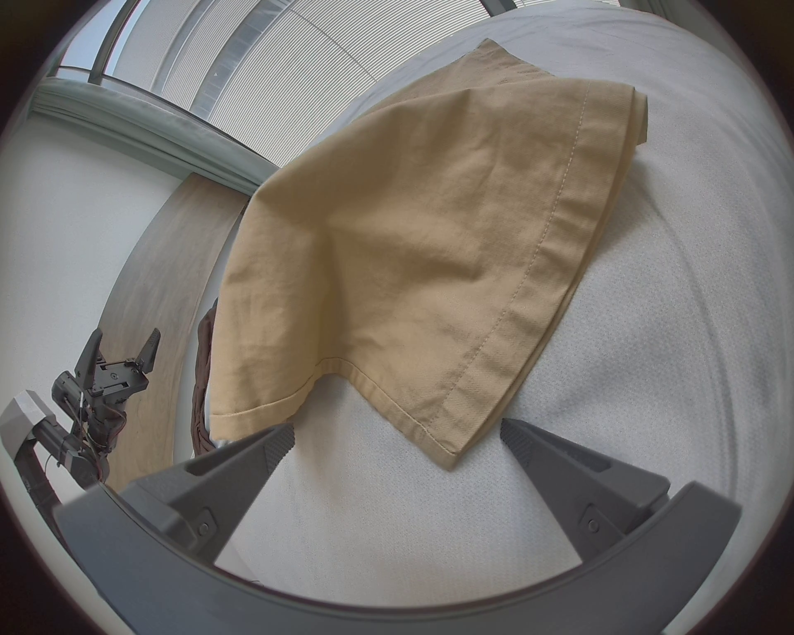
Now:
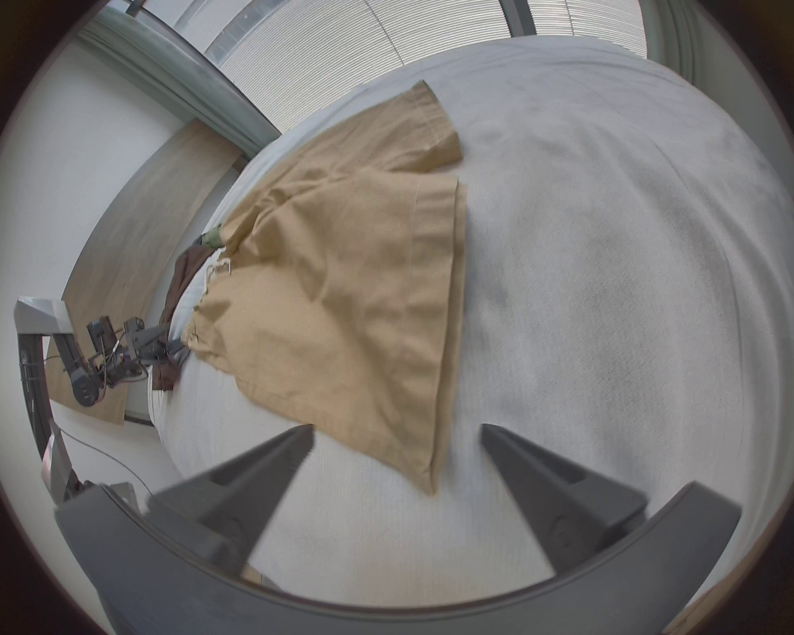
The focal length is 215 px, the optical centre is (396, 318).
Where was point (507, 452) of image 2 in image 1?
on the gripper
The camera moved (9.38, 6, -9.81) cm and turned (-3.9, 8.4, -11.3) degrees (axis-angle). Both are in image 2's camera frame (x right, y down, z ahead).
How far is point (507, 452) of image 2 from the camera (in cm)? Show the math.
Match in image 1: it moves with the camera, so can't triangulate
Depth by eye: about 7.0 cm
